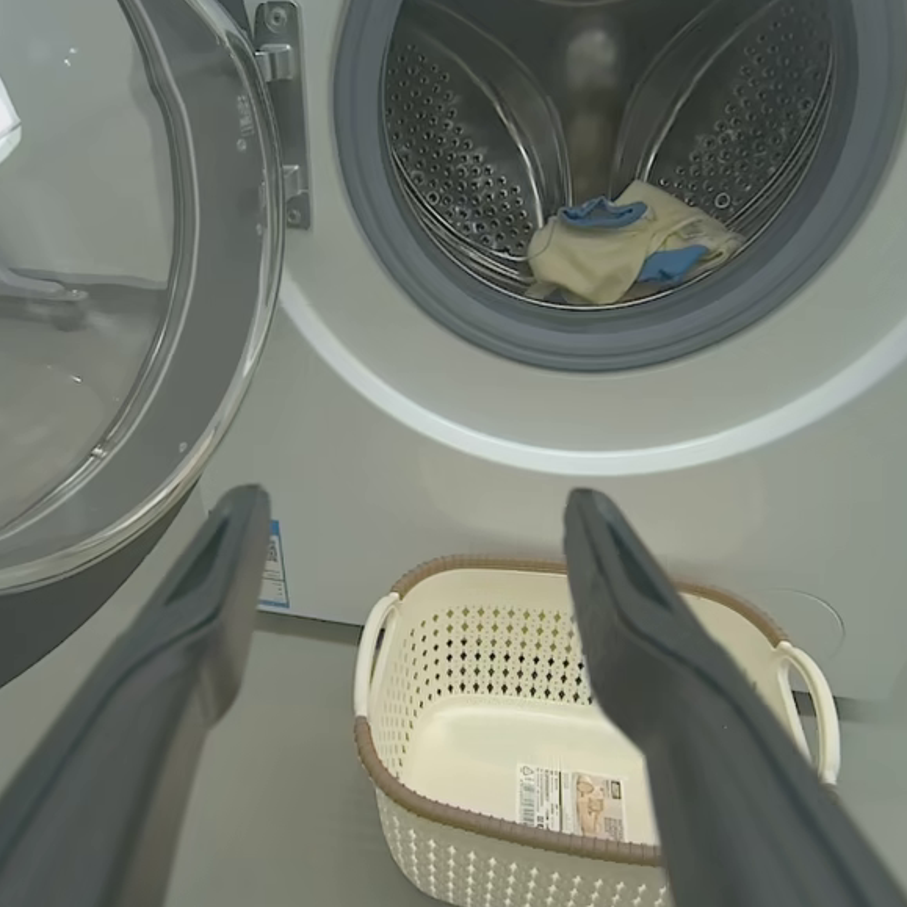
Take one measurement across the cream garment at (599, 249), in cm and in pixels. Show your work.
Real span: about 13.6 cm
Edge pixels: (534, 273), (704, 213)
Span in pixels = sqrt((704 - 534)^2 + (273 - 213)^2) = 180 px
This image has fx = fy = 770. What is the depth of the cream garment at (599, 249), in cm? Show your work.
Distance from the camera = focal length * real span / span in pixels = 770 * 13.6 / 180 = 58.2 cm
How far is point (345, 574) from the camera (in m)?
0.66
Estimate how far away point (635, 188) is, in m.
0.62
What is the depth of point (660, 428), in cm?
54.9
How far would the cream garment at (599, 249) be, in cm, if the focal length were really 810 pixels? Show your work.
Distance from the camera = focal length * real span / span in pixels = 810 * 13.6 / 180 = 61.2 cm
